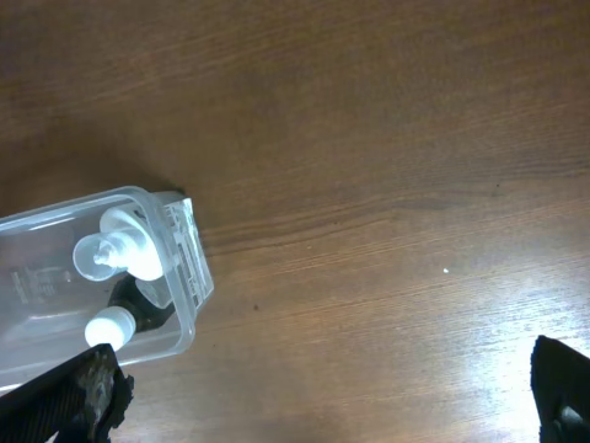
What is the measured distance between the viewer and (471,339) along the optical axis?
15.04 inches

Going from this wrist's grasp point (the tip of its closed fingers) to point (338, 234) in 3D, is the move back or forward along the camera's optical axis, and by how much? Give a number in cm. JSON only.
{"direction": "forward", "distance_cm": 28.5}

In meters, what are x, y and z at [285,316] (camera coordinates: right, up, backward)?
(-0.009, -0.095, -0.400)

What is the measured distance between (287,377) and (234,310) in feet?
0.289

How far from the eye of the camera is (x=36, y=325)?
43.3 centimetres

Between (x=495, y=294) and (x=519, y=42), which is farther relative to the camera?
(x=495, y=294)

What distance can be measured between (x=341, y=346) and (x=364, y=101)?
0.237 meters

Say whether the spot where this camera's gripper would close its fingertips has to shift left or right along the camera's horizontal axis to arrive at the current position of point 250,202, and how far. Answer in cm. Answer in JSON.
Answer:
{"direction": "left", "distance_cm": 4.6}

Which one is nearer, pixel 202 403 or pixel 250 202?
pixel 250 202

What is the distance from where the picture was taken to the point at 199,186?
0.388 meters

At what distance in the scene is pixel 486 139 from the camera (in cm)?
35.1

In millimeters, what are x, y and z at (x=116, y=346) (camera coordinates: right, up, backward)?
(-131, -92, -296)

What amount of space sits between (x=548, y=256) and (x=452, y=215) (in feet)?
0.319

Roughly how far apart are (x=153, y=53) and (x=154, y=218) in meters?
0.175

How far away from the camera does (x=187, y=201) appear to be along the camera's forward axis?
0.382 metres

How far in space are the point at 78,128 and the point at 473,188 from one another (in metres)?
0.381

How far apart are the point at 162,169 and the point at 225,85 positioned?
0.329ft

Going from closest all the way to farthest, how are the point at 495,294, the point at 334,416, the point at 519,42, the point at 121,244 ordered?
the point at 121,244 < the point at 519,42 < the point at 495,294 < the point at 334,416

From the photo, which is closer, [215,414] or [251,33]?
[251,33]

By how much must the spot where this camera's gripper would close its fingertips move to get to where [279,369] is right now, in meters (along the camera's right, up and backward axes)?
(-0.019, -0.118, -0.316)

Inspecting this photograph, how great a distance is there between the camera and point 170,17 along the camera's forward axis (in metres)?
0.366

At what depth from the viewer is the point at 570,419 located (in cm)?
7.9

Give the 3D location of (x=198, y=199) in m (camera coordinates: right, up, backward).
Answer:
(-0.093, 0.021, -0.391)

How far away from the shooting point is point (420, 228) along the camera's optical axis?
37.0 centimetres

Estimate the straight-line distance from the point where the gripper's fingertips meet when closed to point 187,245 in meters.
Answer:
0.280

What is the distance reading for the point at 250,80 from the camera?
36.7cm

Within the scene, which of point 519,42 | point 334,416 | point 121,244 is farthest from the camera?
point 334,416
